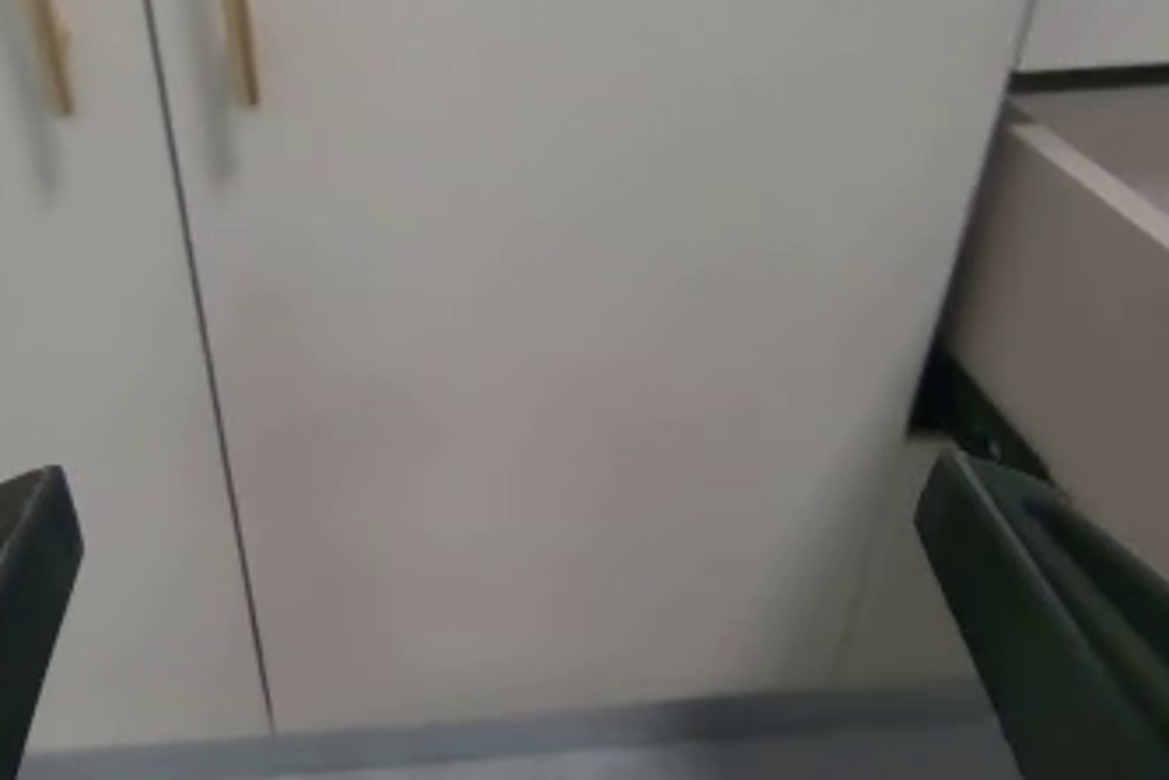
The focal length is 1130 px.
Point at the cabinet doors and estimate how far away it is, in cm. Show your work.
Position in the image: (463, 260)
Opposite edges: (208, 318), (929, 318)
Span in pixels = 929 - 208 = 721 px
Real span: about 38.8 cm
Depth = focal length * real span / span in pixels = 1130 * 38.8 / 721 = 60.8 cm
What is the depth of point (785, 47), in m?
0.511
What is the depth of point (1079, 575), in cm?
10.0
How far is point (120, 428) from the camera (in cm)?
60.3
